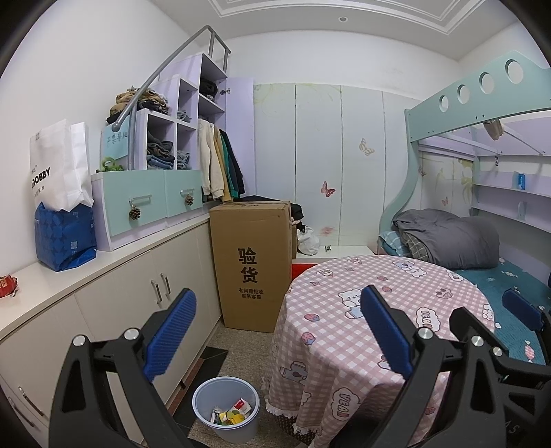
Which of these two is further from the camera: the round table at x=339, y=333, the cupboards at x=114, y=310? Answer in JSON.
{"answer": "cupboards"}

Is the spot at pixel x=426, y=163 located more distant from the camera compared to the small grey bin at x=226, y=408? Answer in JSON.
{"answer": true}

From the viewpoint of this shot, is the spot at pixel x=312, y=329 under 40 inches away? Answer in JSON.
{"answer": true}

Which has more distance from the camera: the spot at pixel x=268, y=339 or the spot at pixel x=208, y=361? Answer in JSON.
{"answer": "spot at pixel x=268, y=339"}

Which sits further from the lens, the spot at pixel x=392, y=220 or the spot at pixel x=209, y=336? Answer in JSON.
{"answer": "spot at pixel x=392, y=220"}

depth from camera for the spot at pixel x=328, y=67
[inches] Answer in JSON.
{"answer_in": 57.0}

